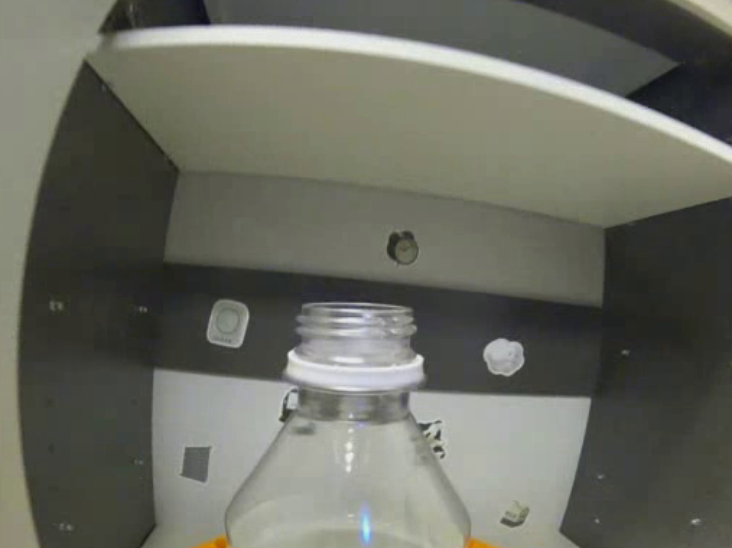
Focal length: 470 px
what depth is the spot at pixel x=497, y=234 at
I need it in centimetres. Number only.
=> 46.5
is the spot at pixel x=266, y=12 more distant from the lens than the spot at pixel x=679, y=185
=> yep
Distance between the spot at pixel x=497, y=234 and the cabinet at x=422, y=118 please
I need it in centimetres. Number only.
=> 20.8
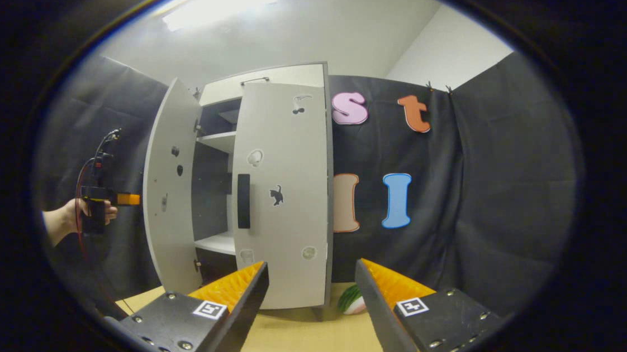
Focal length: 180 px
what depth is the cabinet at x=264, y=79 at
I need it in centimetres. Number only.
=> 57.3
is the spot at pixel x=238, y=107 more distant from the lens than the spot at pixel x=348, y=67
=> nope
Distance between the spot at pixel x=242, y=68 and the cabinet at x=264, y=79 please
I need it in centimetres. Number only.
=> 183.3
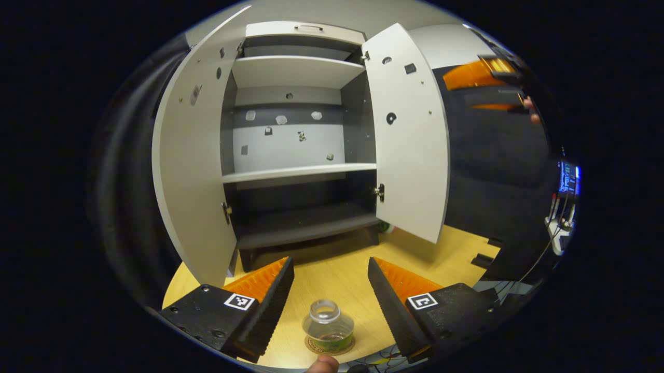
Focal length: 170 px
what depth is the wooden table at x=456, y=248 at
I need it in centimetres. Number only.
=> 43.6
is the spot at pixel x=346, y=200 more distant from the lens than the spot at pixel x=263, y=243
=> yep
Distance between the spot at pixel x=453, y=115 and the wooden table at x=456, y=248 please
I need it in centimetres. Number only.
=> 100.2
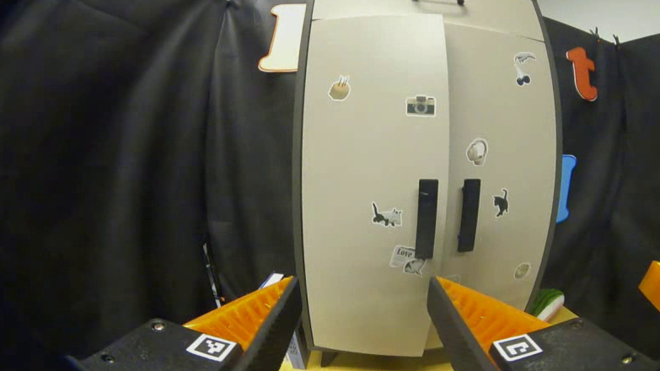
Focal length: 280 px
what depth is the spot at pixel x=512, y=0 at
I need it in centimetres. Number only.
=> 35.1
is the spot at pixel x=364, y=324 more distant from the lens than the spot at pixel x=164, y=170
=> nope
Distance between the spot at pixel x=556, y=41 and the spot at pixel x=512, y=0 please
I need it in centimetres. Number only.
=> 50.8
